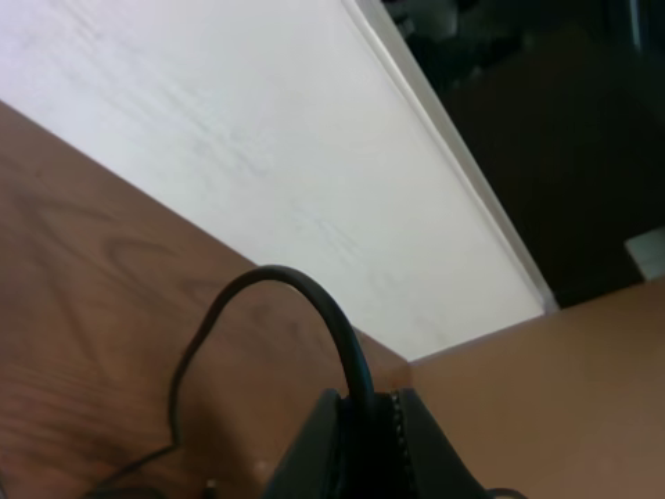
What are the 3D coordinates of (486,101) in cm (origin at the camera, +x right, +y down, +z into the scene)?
(22.8, -21.7, 64.7)

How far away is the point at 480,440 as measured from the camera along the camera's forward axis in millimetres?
944

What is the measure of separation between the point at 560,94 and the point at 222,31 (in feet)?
1.609

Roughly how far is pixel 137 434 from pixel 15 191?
272mm

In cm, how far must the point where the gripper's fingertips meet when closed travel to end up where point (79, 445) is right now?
42.8

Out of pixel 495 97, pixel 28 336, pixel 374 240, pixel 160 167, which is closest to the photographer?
pixel 28 336

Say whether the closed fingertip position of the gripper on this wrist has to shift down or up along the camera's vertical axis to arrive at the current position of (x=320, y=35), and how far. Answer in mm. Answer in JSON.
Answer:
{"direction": "up", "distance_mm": 253}

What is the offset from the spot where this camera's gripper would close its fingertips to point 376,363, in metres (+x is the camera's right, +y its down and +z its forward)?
(0.091, 0.216, 0.884)

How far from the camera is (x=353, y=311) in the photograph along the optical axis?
912mm

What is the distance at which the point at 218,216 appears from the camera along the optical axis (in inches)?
26.21

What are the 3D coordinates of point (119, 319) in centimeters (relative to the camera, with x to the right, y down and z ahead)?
(-23.1, 7.7, 50.8)

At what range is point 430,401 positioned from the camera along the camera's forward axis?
3.467 ft

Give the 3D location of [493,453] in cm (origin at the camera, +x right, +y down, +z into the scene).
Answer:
(33.9, 42.8, 91.3)

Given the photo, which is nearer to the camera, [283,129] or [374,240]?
[283,129]

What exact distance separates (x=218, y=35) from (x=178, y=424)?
418mm

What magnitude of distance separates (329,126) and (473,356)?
0.719m

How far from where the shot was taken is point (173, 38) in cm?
45.7

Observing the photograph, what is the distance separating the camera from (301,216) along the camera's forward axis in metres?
0.678

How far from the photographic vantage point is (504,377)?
3.190ft

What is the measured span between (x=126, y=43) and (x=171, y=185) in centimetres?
19.3

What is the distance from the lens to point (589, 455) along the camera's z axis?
2.641 feet

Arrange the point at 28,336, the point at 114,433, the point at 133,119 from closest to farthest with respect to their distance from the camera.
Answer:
1. the point at 28,336
2. the point at 114,433
3. the point at 133,119

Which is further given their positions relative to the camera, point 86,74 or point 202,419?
point 202,419

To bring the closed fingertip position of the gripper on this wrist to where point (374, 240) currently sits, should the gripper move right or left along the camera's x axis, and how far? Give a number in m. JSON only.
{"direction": "right", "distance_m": 0.064}

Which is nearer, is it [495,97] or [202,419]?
[202,419]

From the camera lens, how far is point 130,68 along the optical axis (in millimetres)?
479

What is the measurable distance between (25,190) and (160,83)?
0.174 m
